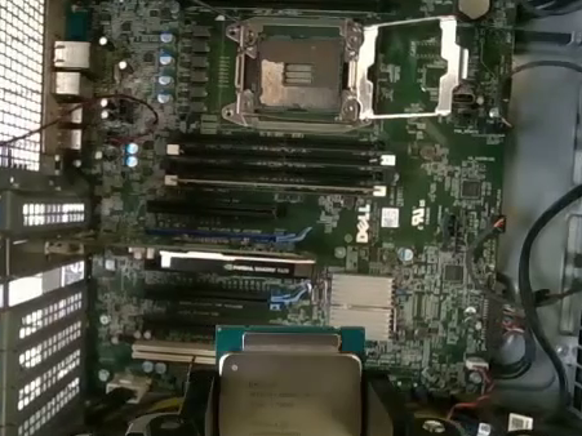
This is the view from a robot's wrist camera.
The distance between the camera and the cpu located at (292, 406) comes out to 15.4 centimetres.
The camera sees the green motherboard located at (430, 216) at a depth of 36.2 centimetres.
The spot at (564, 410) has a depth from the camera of 37.0 centimetres.
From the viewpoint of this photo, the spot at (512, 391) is 37.0 centimetres away.
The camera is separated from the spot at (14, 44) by 28.0 centimetres.
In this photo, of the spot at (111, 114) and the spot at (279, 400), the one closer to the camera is the spot at (279, 400).
